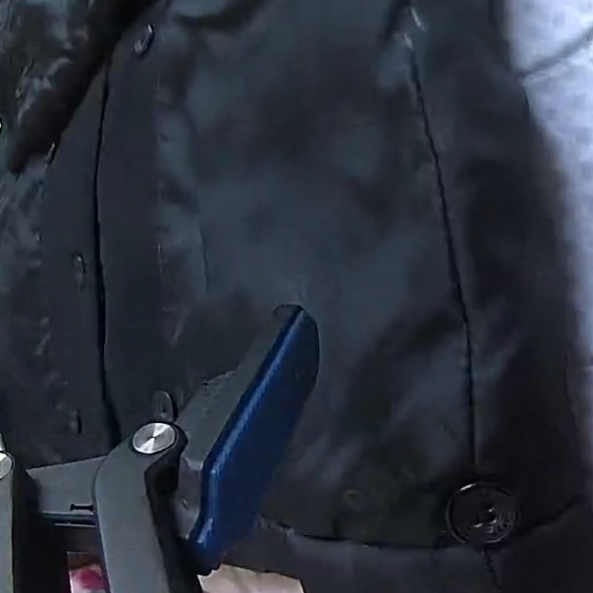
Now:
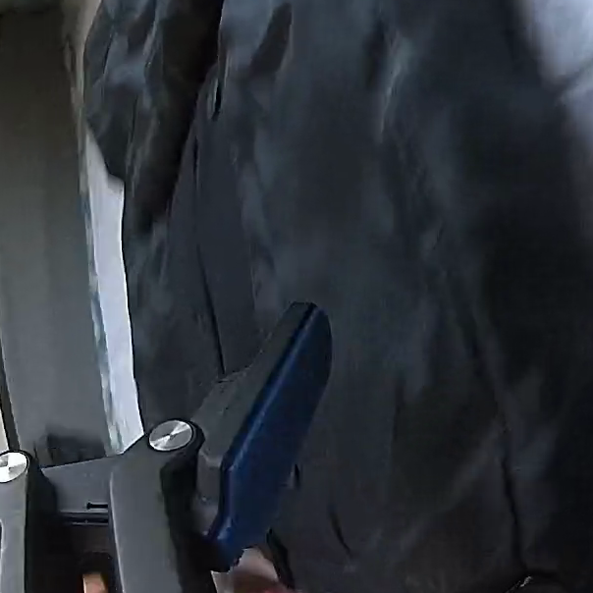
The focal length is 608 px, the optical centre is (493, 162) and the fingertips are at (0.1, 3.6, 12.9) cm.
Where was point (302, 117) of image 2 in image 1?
[278, 65]
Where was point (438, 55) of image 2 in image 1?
[449, 30]
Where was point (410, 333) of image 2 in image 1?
[378, 261]
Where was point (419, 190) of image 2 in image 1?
[426, 135]
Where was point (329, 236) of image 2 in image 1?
[280, 174]
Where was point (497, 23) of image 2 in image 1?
[487, 14]
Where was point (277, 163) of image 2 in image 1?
[224, 107]
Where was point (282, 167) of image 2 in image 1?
[232, 110]
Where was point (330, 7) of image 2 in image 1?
out of view
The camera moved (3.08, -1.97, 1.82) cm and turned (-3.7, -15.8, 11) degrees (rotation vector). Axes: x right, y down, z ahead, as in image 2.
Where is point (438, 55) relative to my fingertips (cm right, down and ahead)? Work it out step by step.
Match in image 1: (449, 30)
Lens distortion: small
With the camera's turn undone = (449, 30) rotated by (3.7, 15.8, -11) degrees = (589, -19)
Disparity in x = 589 - 438 = 151 px
Pixels from centre = 589 - 493 = 96 px
Depth = (focal length · move right - pixels from centre · move ahead) / disparity = (608 · 3.08 - 96 · 1.82) / 151 = (1872.64 - 174.72) / 151 = 1697.92 / 151 = 11.2 cm
Right of the camera = (x - centre x) · depth / focal length = (438 - 493) · 11.2 / 608 = -1.0 cm
Down from the camera = (y - centre y) · depth / focal length = (55 - 162) · 11.2 / 608 = -2.0 cm
Offset = (right, down, depth) - fingertips = (-1.0, -2.0, 11.2) - (0.1, 3.6, 12.9) = (-1.1, -5.6, -1.7) cm
Would closing now pinch that exact spot? no
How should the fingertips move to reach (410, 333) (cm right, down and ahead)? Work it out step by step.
Match in image 1: (378, 261)
Lens distortion: small
With the camera's turn undone = (378, 261) rotated by (3.7, 15.8, -11) degrees = (563, 224)
Disparity in x = 563 - 410 = 153 px
Pixels from centre = 563 - 493 = 70 px
Depth = (focal length · move right - pixels from centre · move ahead) / disparity = (608 · 3.08 - 70 · 1.82) / 153 = (1872.64 - 127.4) / 153 = 1745.24 / 153 = 11.4 cm
Right of the camera = (x - centre x) · depth / focal length = (410 - 493) · 11.4 / 608 = -1.6 cm
Down from the camera = (y - centre y) · depth / focal length = (333 - 162) · 11.4 / 608 = 3.2 cm
Offset = (right, down, depth) - fingertips = (-1.6, 3.2, 11.4) - (0.1, 3.6, 12.9) = (-1.7, -0.4, -1.5) cm
Would closing now pinch that exact spot? yes
